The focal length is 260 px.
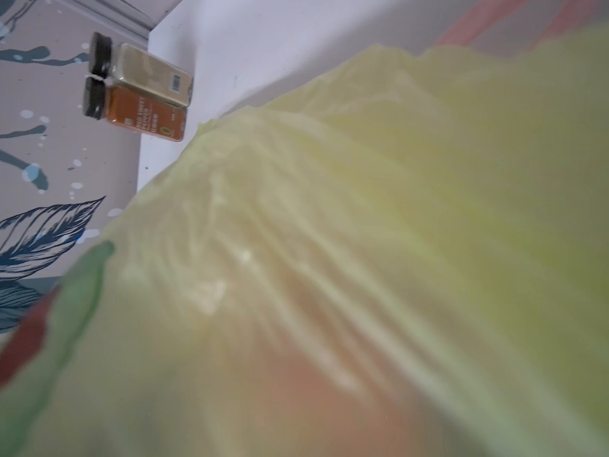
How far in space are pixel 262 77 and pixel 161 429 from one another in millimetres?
263

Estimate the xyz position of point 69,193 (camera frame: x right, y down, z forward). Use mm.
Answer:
(-427, -59, 454)

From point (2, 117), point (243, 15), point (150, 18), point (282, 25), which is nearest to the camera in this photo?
point (282, 25)

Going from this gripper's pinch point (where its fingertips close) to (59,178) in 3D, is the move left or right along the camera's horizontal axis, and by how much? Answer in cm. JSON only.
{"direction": "left", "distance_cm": 43.3}

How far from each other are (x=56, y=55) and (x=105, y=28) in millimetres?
98

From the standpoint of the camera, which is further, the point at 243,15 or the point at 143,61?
the point at 143,61

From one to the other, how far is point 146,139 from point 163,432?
490 mm

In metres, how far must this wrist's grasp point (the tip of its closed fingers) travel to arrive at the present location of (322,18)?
0.23

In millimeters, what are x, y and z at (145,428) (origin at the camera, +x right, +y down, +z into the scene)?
(-44, 52, 71)

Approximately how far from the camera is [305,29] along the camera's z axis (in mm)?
216

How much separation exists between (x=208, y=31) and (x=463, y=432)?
42.1 cm

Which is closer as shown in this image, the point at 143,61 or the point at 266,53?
the point at 266,53

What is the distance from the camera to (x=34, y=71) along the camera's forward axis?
1.326 feet

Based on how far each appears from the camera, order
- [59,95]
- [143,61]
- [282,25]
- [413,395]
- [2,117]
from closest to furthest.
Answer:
[413,395]
[282,25]
[143,61]
[2,117]
[59,95]

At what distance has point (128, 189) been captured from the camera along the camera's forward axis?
52.3cm

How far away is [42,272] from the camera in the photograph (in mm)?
441

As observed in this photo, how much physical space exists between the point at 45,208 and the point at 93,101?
27.5cm

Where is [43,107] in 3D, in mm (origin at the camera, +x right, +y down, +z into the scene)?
(-437, -188, 417)

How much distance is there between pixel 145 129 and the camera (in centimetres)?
32.5

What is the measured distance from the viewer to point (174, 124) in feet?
1.14

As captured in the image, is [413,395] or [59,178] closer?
[413,395]

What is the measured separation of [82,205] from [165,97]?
0.983 ft

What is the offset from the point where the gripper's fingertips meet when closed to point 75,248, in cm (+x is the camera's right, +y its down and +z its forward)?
(-42.8, -1.5, 37.5)

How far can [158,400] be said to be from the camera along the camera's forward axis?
7.6cm

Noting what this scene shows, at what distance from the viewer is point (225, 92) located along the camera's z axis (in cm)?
29.7

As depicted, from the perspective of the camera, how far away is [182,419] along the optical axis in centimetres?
11.3
